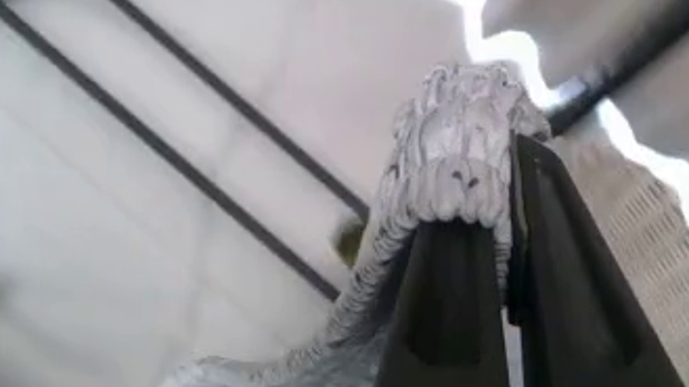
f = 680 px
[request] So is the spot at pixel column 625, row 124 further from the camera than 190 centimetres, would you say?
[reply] nope
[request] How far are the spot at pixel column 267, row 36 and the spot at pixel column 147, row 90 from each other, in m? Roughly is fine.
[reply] 0.23 metres
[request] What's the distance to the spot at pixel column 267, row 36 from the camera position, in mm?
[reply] 1196 millimetres
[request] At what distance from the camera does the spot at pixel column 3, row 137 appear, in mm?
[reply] 982 millimetres
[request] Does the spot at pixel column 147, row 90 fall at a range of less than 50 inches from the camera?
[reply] yep
